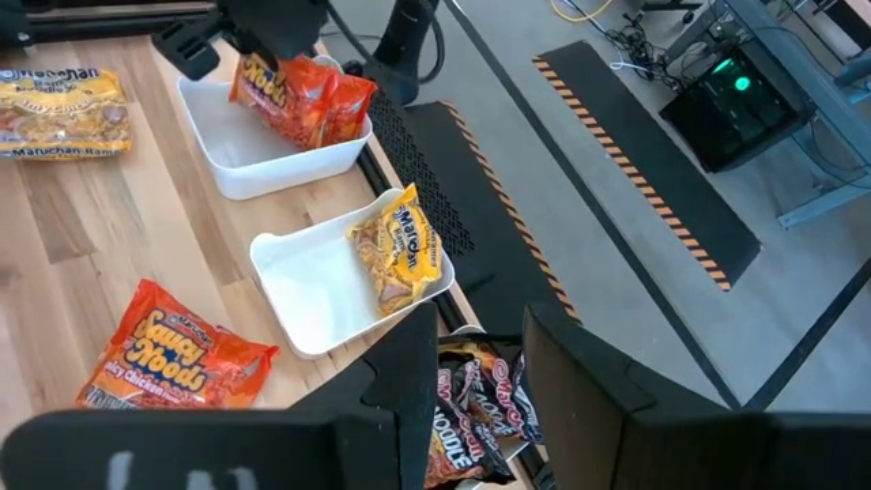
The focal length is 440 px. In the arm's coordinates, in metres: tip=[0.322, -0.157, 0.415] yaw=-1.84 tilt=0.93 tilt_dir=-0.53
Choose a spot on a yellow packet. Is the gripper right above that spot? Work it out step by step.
Yellow packet: pixel (398, 242)
Going straight down, the gripper lands at: (319, 456)
Offset right in the picture ~ 0.049 m
Offset up in the picture ~ 0.214 m
Picture right, in the arm's axes = (cos(yaw), sin(yaw)) = (cos(-1.84), sin(-1.84)) = (-0.266, -0.964)
Picture up, in the arm's axes = (-sin(yaw), cos(yaw)) = (0.964, -0.266)
Move = offset right * picture right + offset up * picture up = 0.049 * (-0.266, -0.964) + 0.214 * (0.964, -0.266) = (0.193, -0.104) m
New position = tip + move = (0.322, -0.157) + (0.193, -0.104) = (0.515, -0.261) m
Length of the move = sqrt(0.193**2 + (-0.104)**2) = 0.219 m
Lined up (within 0.02 m)? 0.219 >= 0.02, so no
